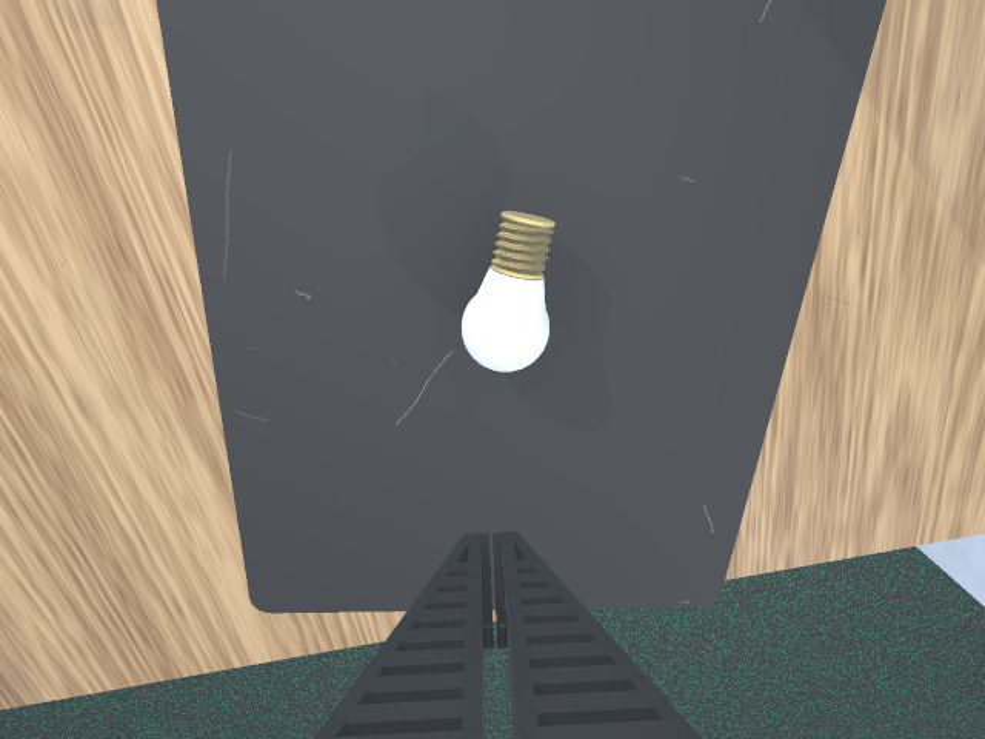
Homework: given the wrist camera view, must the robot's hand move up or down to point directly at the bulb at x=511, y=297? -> up
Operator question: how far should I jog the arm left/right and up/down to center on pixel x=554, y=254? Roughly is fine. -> 23 mm right and 57 mm up
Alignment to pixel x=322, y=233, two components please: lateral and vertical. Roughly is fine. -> 51 mm left and 65 mm up
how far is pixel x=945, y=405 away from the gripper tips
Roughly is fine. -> 199 mm
